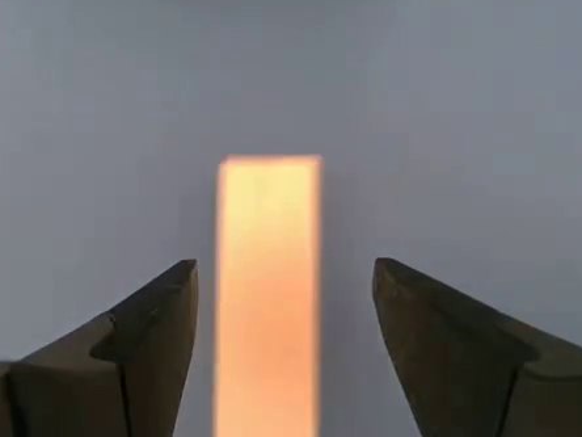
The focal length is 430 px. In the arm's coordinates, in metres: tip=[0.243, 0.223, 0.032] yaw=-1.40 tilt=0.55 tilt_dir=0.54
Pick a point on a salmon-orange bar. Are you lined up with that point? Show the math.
Salmon-orange bar: at (268, 280)
Where the gripper would land: (291, 274)
Gap right in the image: about -0.006 m
Gap up in the image: about -0.002 m
Image right, in the arm's axes = (cos(yaw), sin(yaw)) = (cos(-1.40), sin(-1.40)) = (0.170, -0.985)
Image up, in the arm's axes = (-sin(yaw), cos(yaw)) = (0.985, 0.170)
Move = gap right * image right + gap up * image up = -0.006 * (0.170, -0.985) + (-0.002) * (0.985, 0.170) = (-0.003, 0.006) m
Goal = tip + move = (0.243, 0.223) + (-0.003, 0.006) = (0.240, 0.229) m
Distance to move = sqrt((-0.003)^2 + 0.006^2) = 0.007 m
Lined up (within 0.02 m)? 0.007 < 0.02, so yes
